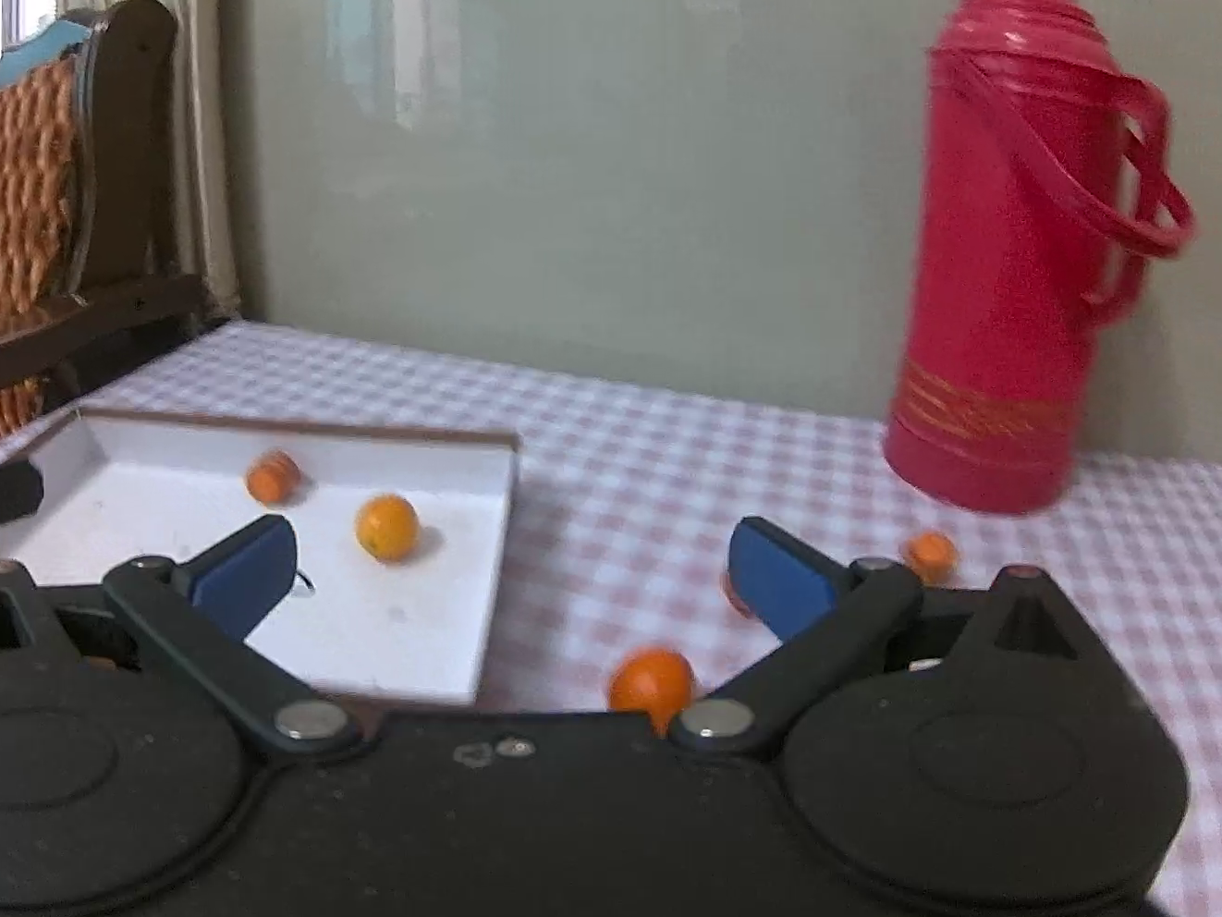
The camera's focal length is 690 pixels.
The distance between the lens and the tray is 42.2 cm.
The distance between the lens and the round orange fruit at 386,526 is 35.1 cm.
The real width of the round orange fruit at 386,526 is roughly 3.4 cm.
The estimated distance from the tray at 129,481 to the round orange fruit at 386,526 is 21.4 cm.
